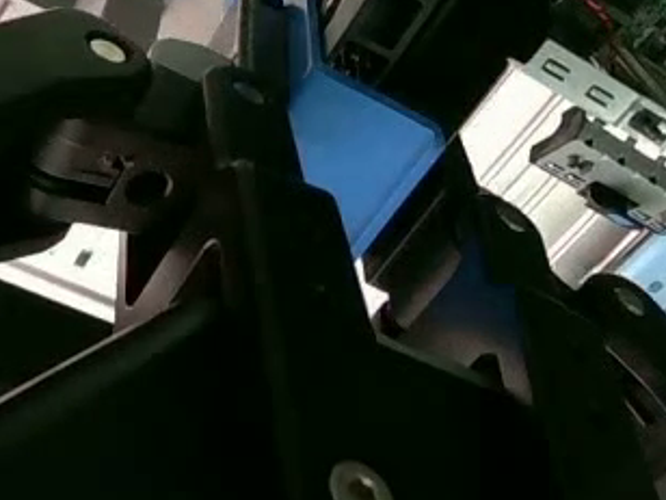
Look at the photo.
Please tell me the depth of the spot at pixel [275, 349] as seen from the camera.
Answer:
7.7 cm
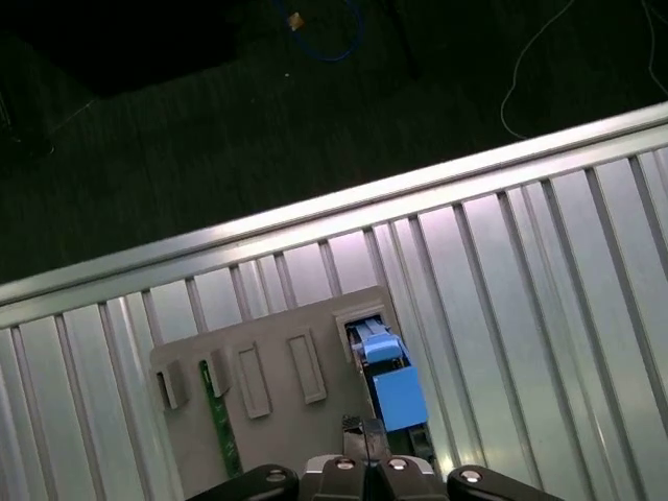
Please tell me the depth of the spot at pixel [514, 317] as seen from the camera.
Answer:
34.9 cm
